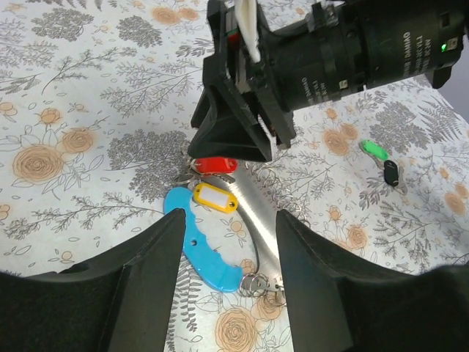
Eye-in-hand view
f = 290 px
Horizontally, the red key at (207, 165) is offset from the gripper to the left.
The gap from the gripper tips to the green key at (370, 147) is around 0.353 m.
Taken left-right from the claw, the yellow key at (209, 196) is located 0.024 m to the left.
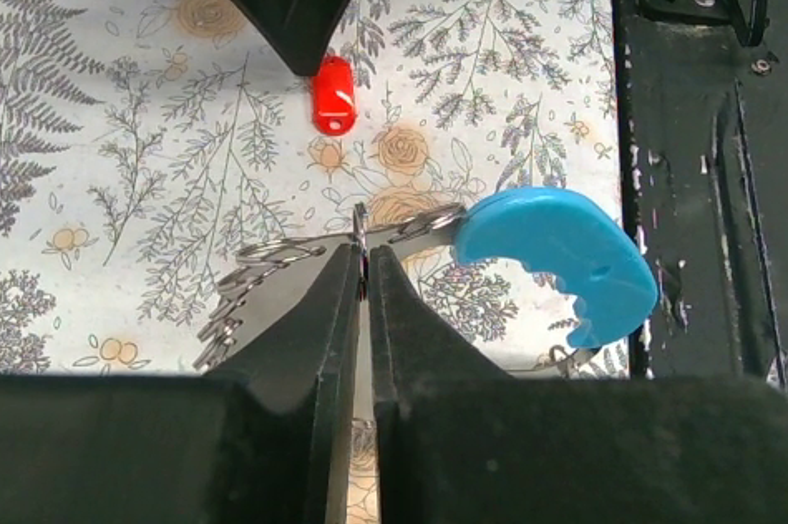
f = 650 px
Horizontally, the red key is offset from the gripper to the left.
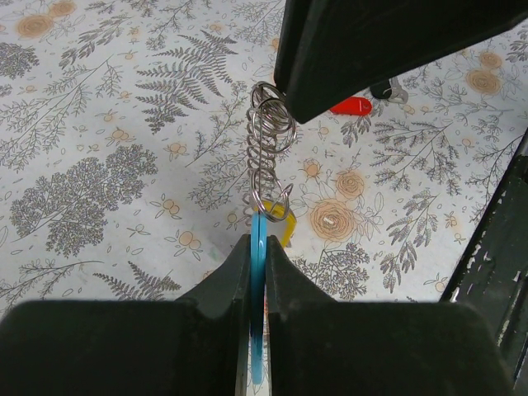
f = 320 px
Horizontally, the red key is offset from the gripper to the right.
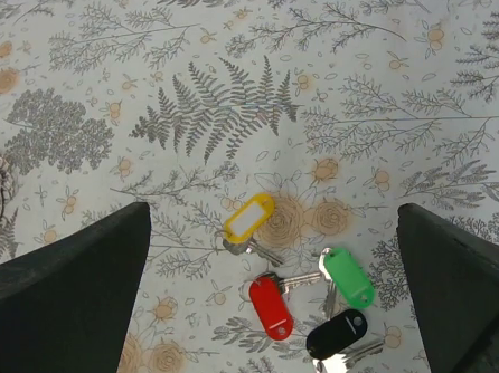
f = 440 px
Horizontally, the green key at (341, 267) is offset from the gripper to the right.
